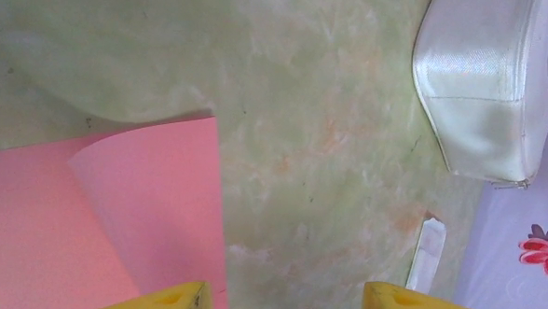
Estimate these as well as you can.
> Work out how much the end effector should move sideways and vertically to point at the white case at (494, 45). Measure in inches. Tell me briefly.
Roughly 6.6 inches right and 0.4 inches up.
> Give me the fingertip distance to the paper at (99, 222). Measure in inches. Tell me briefly.
Close to 3.6 inches.
> Question for the scene: gripper goes 8 inches ahead in its facing direction — is the white case still beyond it? (yes/no)
Yes.
